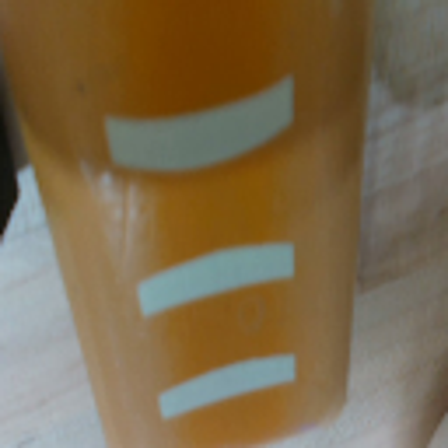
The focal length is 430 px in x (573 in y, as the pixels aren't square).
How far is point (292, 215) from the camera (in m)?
0.060
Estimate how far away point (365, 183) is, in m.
0.092
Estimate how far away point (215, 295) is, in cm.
6.7
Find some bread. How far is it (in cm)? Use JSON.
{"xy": [218, 229], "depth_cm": 5.9}
